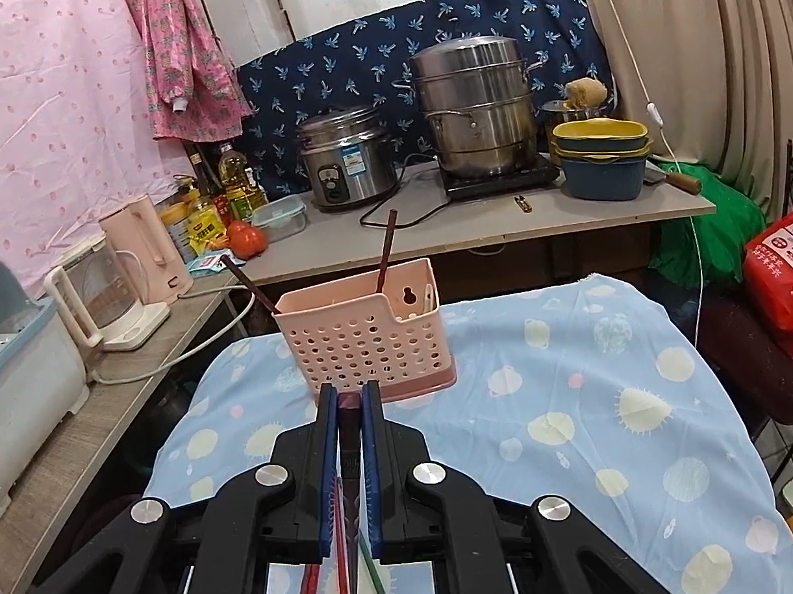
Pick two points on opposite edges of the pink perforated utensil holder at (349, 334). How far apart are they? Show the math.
Real span ≈ 17.9 cm
Opposite edges: (295, 359), (441, 321)
Span in the image = √((441 - 295)² + (359 - 321)²) = 151 px
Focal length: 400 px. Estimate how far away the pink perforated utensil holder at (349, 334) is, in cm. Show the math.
Distance from the camera = focal length · real span / span in the image = 400 · 17.9 / 151 = 47.4 cm
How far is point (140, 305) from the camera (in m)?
0.77
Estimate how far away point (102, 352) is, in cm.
72.7
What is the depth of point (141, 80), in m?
1.05
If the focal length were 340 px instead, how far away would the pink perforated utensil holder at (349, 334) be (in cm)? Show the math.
Distance from the camera = focal length · real span / span in the image = 340 · 17.9 / 151 = 40.3 cm
